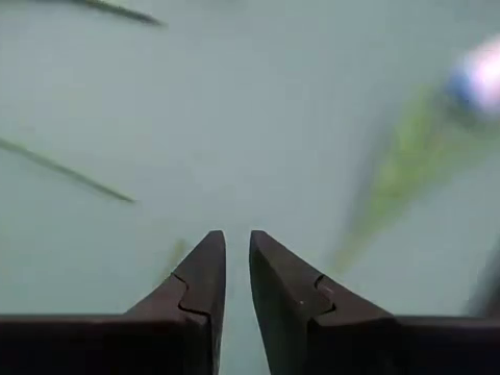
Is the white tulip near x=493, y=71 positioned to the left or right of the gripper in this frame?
right
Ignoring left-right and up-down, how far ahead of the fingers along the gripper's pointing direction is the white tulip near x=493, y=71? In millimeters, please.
approximately 147 mm
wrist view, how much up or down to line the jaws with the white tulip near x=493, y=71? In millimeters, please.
51 mm up
